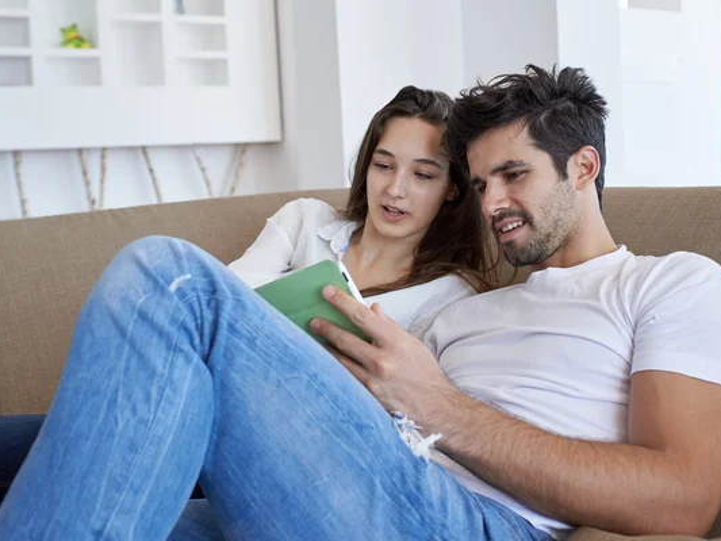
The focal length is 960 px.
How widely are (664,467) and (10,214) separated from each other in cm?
255

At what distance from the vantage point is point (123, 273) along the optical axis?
1.10 metres

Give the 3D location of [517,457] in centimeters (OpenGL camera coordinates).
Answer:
(20, -24, -123)

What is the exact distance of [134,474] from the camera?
100 cm

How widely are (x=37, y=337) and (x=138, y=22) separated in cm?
168

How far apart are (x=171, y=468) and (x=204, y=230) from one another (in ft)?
3.85

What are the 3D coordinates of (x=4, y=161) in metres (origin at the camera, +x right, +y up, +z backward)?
(-1.15, 0.35, -3.13)

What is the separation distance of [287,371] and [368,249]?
0.94 metres

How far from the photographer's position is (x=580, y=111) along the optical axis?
5.33 feet

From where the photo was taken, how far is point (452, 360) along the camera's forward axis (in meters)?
1.56

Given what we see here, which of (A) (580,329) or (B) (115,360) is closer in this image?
(B) (115,360)

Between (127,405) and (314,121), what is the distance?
8.12 ft

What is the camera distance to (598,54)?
10.2 ft

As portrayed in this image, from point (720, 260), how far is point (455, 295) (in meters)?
0.51

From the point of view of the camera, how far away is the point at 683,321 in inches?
50.4

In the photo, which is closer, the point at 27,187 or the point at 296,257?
the point at 296,257

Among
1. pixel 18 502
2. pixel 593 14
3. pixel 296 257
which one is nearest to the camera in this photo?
pixel 18 502

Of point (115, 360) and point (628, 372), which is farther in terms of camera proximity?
point (628, 372)

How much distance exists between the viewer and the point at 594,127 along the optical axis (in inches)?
64.3

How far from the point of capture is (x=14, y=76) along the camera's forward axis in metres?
3.12

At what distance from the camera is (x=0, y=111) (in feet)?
9.81

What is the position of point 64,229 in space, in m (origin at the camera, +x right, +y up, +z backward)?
(-0.62, 0.09, -2.04)

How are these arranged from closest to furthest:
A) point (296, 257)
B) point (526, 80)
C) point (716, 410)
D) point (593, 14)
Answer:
point (716, 410)
point (526, 80)
point (296, 257)
point (593, 14)
